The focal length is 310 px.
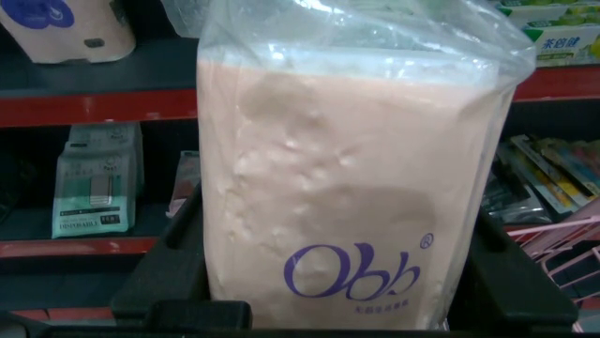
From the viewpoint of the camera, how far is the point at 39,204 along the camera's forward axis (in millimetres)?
832

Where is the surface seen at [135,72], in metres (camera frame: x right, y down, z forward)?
(-0.238, -0.142, 0.452)

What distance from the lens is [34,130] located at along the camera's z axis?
2.740 ft

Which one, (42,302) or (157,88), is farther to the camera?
(42,302)

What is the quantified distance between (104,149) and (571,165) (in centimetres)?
124.0

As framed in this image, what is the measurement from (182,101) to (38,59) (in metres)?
0.272

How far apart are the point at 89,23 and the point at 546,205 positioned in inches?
40.97

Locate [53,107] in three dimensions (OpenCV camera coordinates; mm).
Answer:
(-341, -87, 429)

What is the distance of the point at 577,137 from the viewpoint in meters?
0.902

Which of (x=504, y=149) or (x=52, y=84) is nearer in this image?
(x=52, y=84)

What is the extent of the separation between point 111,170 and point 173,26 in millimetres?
433

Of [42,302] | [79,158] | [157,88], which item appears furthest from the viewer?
[42,302]

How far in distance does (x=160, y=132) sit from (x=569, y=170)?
1.124 meters

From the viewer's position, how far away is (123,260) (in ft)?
3.668

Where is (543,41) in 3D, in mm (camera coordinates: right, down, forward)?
(309, -161, 383)

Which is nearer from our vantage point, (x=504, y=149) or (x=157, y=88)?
(x=157, y=88)

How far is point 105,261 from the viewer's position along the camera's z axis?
3.677ft

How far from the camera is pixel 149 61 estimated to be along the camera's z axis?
468 mm

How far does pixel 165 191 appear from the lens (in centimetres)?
81.9

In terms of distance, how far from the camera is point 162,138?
868mm

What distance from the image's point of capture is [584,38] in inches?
15.18

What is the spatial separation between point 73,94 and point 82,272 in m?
0.979

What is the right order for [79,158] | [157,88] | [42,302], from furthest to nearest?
[42,302], [79,158], [157,88]
